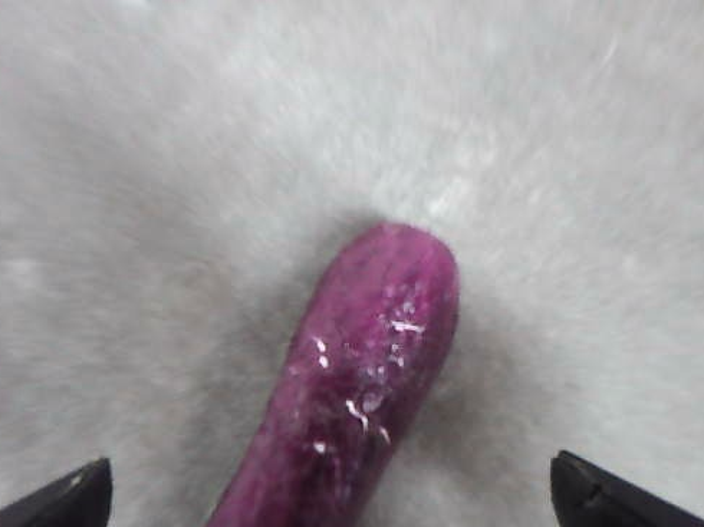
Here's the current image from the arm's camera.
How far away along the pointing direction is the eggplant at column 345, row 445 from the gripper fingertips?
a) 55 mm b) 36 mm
b) 36 mm
